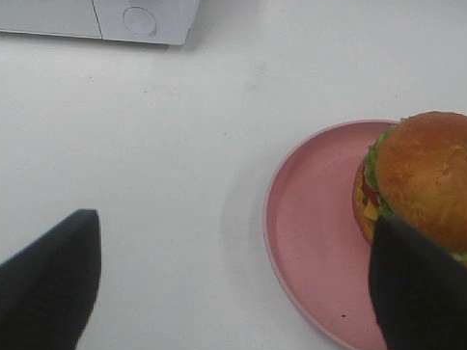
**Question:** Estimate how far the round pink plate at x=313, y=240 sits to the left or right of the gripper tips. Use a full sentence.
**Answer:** The arm's lateral step to align the jaws with the round pink plate at x=313, y=240 is 6.3 cm right.

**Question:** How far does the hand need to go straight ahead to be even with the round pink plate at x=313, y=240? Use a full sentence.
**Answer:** To be level with the round pink plate at x=313, y=240, the gripper must still advance 22.6 cm.

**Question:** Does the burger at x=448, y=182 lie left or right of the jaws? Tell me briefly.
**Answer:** The burger at x=448, y=182 lies to the gripper's right.

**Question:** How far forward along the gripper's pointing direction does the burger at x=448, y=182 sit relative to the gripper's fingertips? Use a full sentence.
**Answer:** Only counting the approach direction, the burger at x=448, y=182 is forward of the fingertip plane by 15.8 cm.

